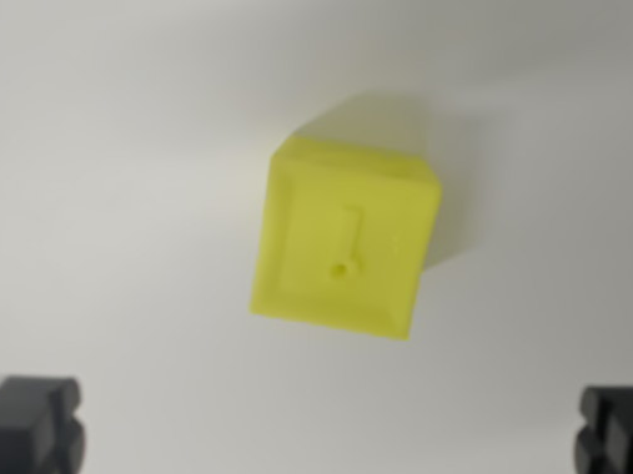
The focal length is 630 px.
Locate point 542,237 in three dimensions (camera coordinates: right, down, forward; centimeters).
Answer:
(9.0, 0.0, 25.0)

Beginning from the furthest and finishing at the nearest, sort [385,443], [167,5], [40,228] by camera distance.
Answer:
[385,443] → [40,228] → [167,5]

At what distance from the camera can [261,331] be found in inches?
10.47

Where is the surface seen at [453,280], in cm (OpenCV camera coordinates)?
(5.6, 1.8, 25.7)

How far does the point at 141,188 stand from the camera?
0.823 feet

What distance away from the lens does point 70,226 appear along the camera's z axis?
0.841ft

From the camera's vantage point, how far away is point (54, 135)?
0.25 m

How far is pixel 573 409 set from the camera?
10.63 inches

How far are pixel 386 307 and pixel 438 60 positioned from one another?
0.10 m

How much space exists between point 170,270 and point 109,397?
0.215 ft

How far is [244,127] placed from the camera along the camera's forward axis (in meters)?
0.24

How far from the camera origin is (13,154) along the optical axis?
24.9cm

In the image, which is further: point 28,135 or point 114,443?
point 114,443

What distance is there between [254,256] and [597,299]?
0.14 m

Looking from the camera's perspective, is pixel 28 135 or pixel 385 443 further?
pixel 385 443

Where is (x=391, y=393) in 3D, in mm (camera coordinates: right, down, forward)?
(32, 67, 272)

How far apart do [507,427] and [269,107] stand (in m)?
0.17

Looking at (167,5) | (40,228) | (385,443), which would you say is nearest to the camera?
(167,5)

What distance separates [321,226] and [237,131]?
0.07 metres

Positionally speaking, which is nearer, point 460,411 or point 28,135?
point 28,135

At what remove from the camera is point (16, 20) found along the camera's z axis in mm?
235

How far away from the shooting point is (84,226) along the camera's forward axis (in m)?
0.26

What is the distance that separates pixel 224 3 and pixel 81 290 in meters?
0.13
